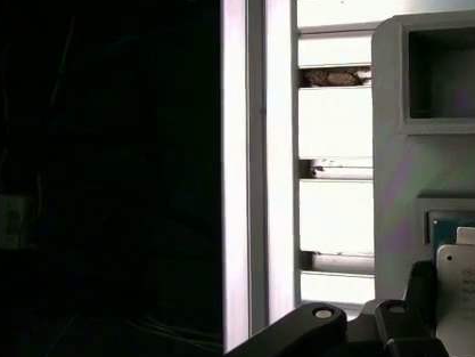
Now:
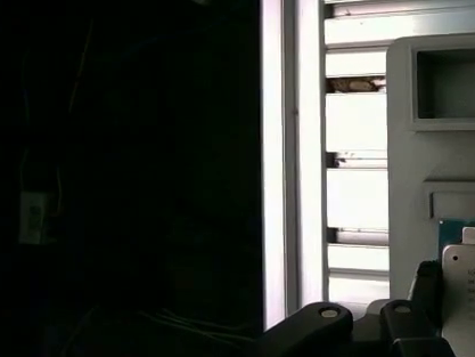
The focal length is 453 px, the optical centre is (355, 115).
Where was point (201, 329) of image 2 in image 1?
[186, 338]
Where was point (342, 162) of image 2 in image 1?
[319, 171]
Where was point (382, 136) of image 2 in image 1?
[366, 140]
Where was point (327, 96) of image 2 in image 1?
[300, 91]
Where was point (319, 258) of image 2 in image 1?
[290, 287]
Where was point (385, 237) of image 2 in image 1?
[370, 263]
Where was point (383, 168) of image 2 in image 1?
[368, 179]
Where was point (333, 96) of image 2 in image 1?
[307, 91]
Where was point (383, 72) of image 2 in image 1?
[368, 61]
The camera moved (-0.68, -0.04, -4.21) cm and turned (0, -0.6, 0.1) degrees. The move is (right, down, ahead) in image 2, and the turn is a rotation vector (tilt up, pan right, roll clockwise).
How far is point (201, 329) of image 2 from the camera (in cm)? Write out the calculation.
Same point in image 1: (186, 338)
Lens distortion: small
With the camera's turn undone = (186, 338) rotated by (0, 0.6, -0.1) degrees = (192, 337)
Shift in x = 192 - 201 = -9 px, too small to triangulate
Estimated depth ≈ 109.6 cm
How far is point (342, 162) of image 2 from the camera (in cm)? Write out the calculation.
Same point in image 1: (319, 171)
Lens distortion: small
With the camera's turn undone = (319, 171) rotated by (0, 0.6, -0.1) degrees = (324, 171)
Shift in x = 324 - 342 = -18 px
Pixels from centre = 324 - 355 = -31 px
Depth = (focal length · move right - pixels from centre · move ahead) / shift = (453 · (-0.68) - (-31) · (-4.21)) / (-18) = (-308.04 - 130.51) / (-18) = -438.55 / (-18) = 24.4 cm
